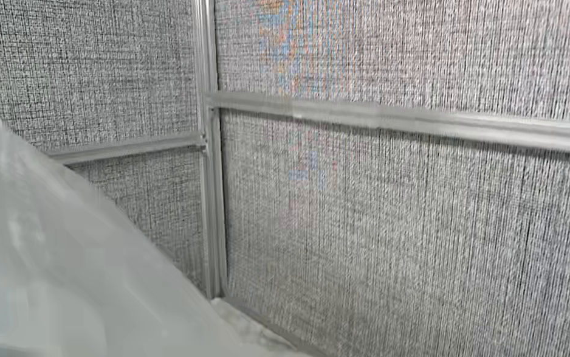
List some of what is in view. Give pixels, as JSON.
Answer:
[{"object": "bag", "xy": [89, 282]}]

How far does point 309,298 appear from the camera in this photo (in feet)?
2.756

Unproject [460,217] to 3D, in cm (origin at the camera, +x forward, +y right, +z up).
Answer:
(56.8, 25.1, -5.2)

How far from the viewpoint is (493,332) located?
548 millimetres

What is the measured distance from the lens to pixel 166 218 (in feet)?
3.248

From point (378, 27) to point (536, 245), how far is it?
0.366 m

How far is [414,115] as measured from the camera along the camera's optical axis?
592mm

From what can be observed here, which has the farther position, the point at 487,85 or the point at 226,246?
the point at 226,246

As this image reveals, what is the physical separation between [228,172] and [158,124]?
194 mm

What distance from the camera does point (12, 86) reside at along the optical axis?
73.7 centimetres

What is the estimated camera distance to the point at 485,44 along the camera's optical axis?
1.674 feet

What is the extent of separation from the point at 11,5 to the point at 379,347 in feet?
2.737

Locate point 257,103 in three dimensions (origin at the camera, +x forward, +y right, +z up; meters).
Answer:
(0.854, -0.054, 0.144)

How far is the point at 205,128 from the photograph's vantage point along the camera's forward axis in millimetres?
1000

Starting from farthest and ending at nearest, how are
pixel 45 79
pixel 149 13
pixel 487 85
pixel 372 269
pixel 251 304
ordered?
pixel 251 304 > pixel 149 13 > pixel 45 79 > pixel 372 269 > pixel 487 85

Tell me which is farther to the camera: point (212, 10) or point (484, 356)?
point (212, 10)

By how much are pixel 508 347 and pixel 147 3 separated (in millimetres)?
876

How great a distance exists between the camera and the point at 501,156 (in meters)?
0.512
